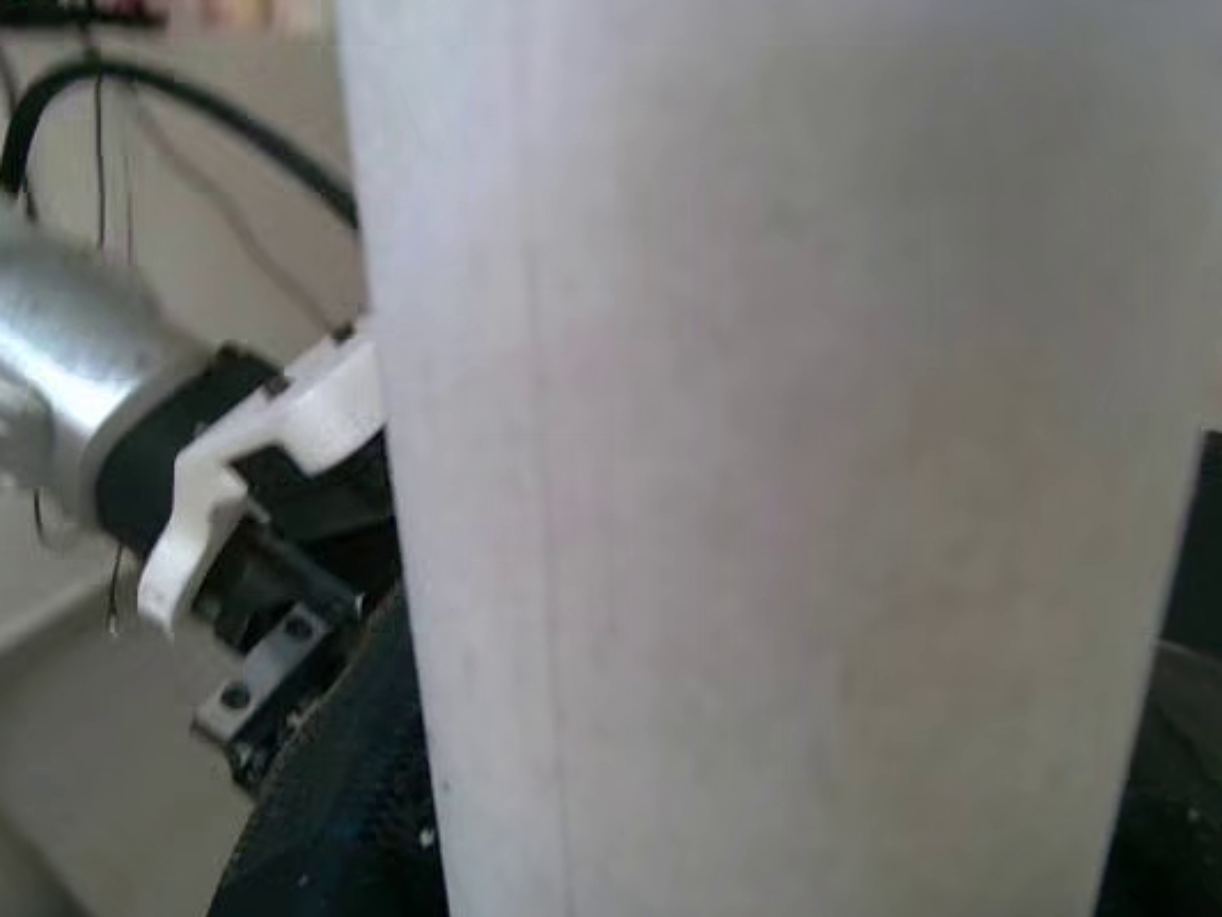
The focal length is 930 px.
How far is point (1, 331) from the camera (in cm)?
21.8
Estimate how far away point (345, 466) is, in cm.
18.1
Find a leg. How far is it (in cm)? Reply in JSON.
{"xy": [799, 452], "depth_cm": 4.7}
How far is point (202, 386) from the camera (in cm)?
22.2
